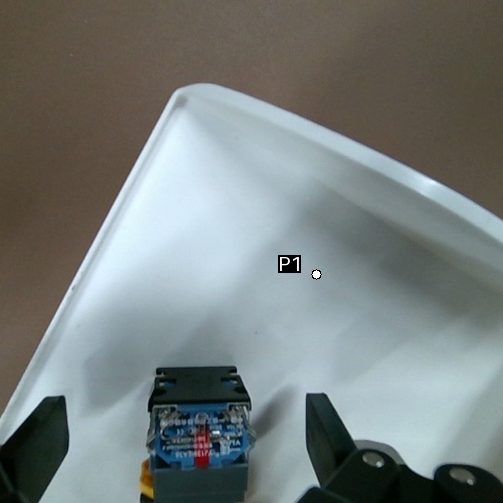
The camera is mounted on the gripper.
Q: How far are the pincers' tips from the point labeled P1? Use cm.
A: 7.3
